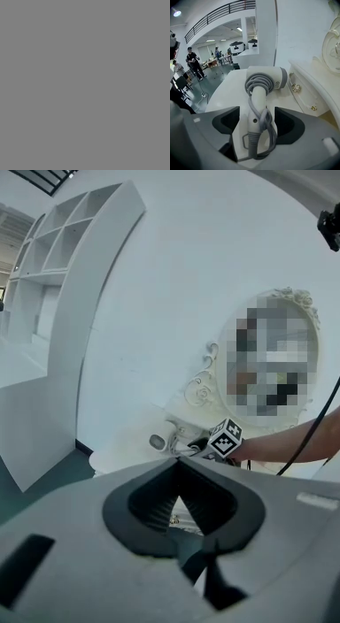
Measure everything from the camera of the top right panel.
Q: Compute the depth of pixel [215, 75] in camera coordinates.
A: Approx. 2.11 metres
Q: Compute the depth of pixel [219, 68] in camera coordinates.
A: Approx. 2.71 metres
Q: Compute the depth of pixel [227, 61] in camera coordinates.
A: Approx. 3.07 metres
